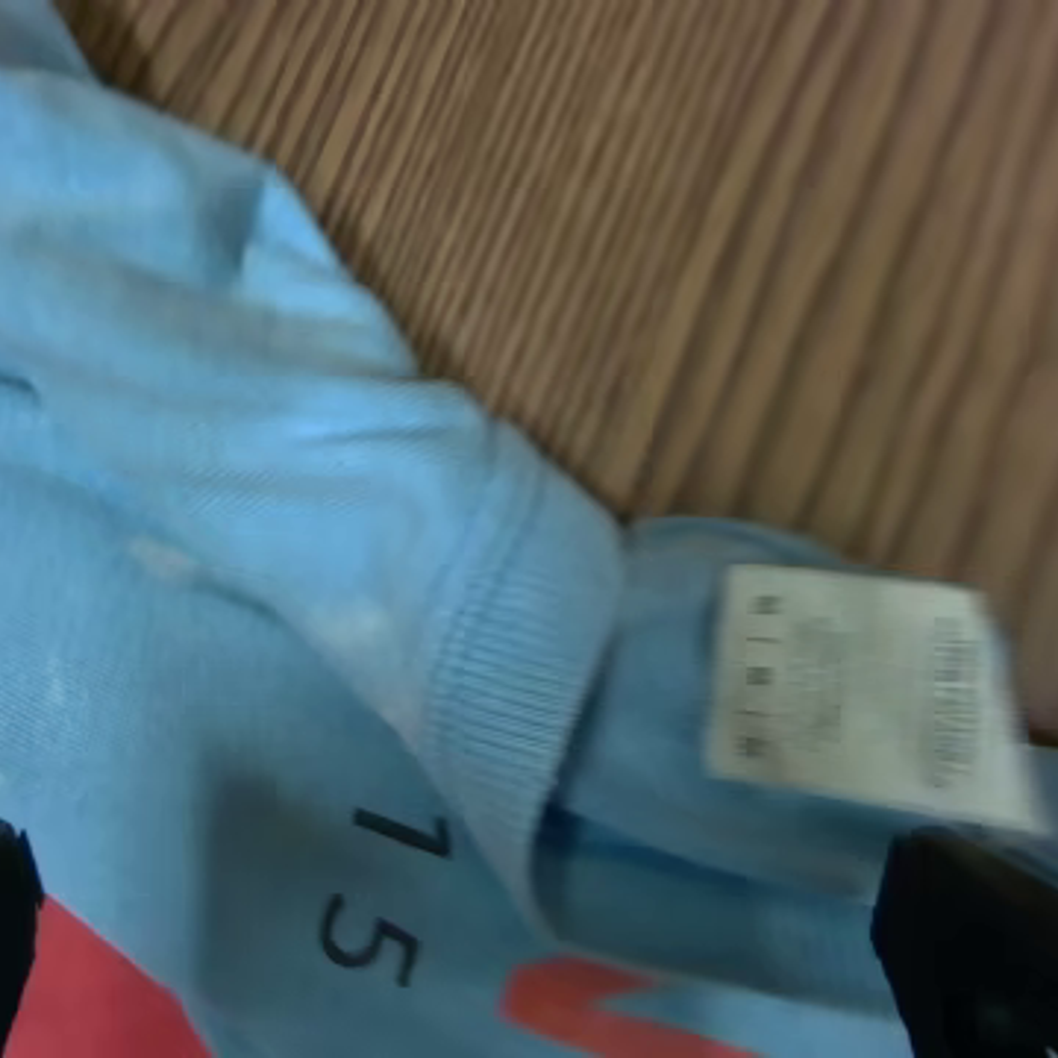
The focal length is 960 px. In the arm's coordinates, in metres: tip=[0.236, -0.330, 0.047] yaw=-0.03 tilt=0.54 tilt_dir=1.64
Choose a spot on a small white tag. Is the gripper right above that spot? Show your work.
Small white tag: at (859, 680)
Where the gripper would land: (467, 821)
Offset right in the picture ≈ 0.046 m
Offset up in the picture ≈ 0.018 m
Picture right, in the arm's axes = (cos(yaw), sin(yaw)) = (cos(-0.03), sin(-0.03)) = (1.000, -0.030)
Picture up, in the arm's axes = (-sin(yaw), cos(yaw)) = (0.030, 1.000)
Move = offset right × picture right + offset up × picture up = 0.046 × (1.000, -0.030) + 0.018 × (0.030, 1.000) = (0.047, 0.017) m
New position = tip + move = (0.236, -0.330) + (0.047, 0.017) = (0.283, -0.313) m
Length of the move = √(0.047² + 0.017²) = 0.050 m
Lined up (within 0.02 m)? 0.050 ≥ 0.02, so no
